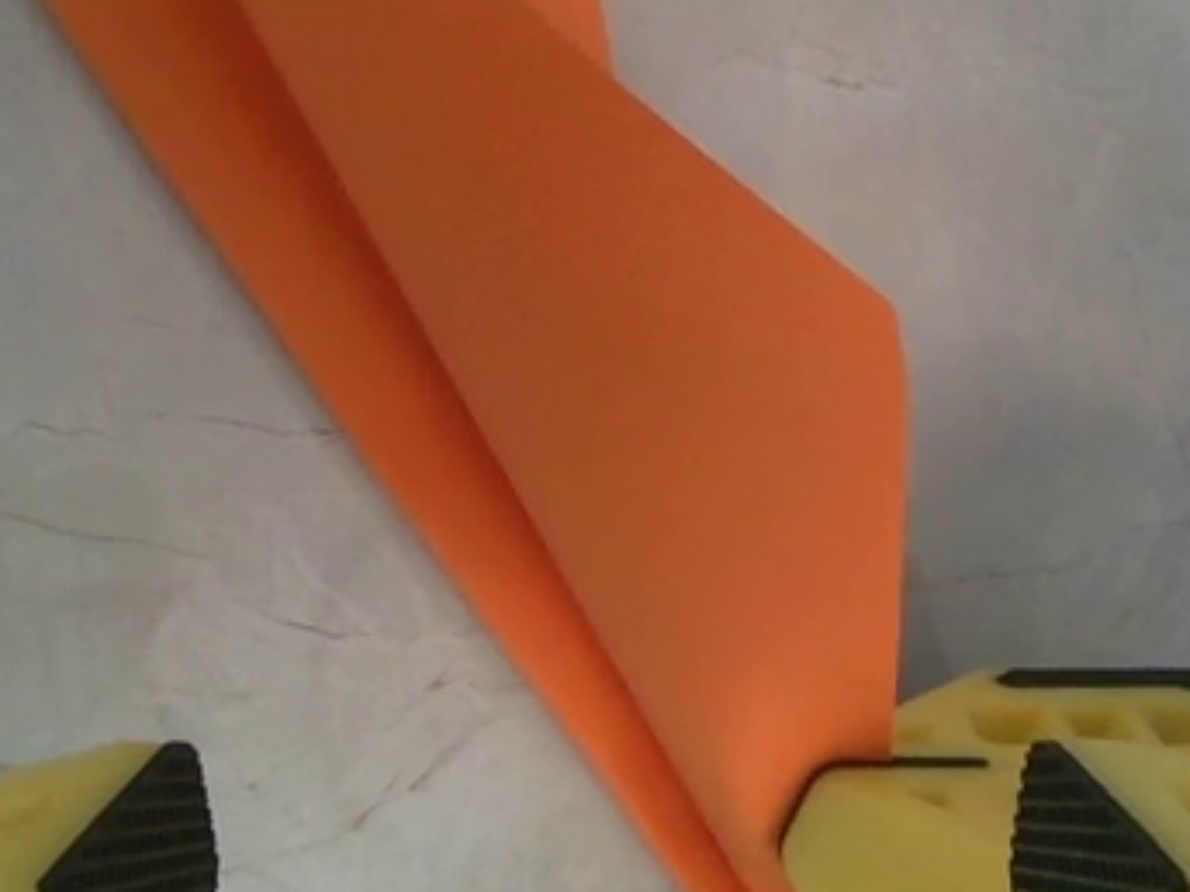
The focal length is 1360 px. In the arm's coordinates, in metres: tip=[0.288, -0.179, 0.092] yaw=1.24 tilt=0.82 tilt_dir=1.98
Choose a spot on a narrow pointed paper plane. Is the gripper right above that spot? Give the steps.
Narrow pointed paper plane: at (555, 330)
Where the gripper would land: (190, 650)
Offset right in the picture ≈ 0.031 m
Offset up in the picture ≈ 0.035 m
Picture right, in the arm's axes = (cos(yaw), sin(yaw)) = (cos(1.24), sin(1.24)) = (0.325, 0.946)
Picture up, in the arm's axes = (-sin(yaw), cos(yaw)) = (-0.946, 0.325)
Move = offset right * picture right + offset up * picture up = 0.031 * (0.325, 0.946) + 0.035 * (-0.946, 0.325) = (-0.023, 0.041) m
New position = tip + move = (0.288, -0.179) + (-0.023, 0.041) = (0.265, -0.138) m
Distance to move = sqrt((-0.023)^2 + 0.041^2) = 0.047 m
Lined up (within 0.02 m)? 0.047 >= 0.02, so no
